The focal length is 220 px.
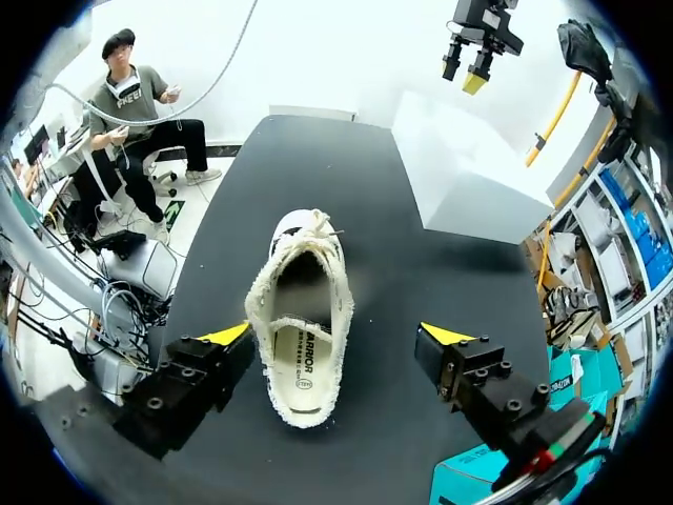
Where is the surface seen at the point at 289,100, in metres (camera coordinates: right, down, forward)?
(-0.252, -0.784, 0.944)

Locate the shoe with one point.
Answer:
(300, 316)

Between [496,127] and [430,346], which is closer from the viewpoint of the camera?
[430,346]

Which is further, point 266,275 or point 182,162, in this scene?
point 182,162

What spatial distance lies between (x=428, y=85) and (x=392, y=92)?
24.6cm

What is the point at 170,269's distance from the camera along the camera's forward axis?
85.0 cm

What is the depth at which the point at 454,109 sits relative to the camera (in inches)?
19.12

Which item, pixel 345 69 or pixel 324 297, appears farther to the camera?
pixel 345 69

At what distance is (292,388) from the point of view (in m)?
0.20

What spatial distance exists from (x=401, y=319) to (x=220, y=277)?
0.834ft

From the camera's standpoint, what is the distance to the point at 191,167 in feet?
4.12

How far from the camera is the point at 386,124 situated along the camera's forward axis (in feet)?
4.40

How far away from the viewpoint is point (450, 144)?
0.960 feet

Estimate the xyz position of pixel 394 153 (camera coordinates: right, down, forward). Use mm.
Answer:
(142, -244, 503)

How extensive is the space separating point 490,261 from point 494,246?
5.0 centimetres

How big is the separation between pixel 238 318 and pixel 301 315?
0.267 ft

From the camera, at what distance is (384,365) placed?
244 millimetres

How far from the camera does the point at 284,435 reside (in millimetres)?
180
